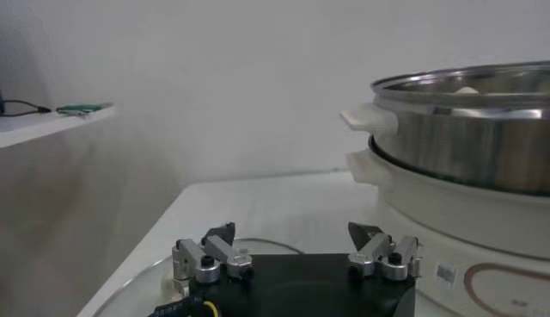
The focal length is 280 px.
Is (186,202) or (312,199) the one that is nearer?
(312,199)

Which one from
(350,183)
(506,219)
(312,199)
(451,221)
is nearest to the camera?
(506,219)

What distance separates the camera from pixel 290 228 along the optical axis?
1.527ft

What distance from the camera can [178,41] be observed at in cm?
60.4

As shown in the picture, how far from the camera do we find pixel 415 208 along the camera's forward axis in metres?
0.277

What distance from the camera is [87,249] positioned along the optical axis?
2.692 ft

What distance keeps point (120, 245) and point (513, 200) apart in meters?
0.889

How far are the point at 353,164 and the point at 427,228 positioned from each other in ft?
0.352

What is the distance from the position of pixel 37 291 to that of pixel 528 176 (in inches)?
48.25

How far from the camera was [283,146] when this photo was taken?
0.671m

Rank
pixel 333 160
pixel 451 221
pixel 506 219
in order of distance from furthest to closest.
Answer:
pixel 333 160
pixel 451 221
pixel 506 219

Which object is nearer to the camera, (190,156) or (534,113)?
(534,113)

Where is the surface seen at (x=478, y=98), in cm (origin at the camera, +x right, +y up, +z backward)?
(15.1, 4.8, -20.9)

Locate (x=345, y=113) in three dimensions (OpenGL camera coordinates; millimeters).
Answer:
(81, 57, -327)

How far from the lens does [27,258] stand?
0.845m

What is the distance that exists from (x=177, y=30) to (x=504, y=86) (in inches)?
23.40

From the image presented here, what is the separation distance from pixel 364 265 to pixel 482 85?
40.3 centimetres

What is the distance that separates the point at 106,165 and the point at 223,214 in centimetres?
39.4

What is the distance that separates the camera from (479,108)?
209 millimetres

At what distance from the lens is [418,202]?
0.271 metres

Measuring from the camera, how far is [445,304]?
0.274 m

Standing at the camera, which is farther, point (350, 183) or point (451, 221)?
point (350, 183)

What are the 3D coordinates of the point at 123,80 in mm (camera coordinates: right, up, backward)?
(-346, 188, -642)
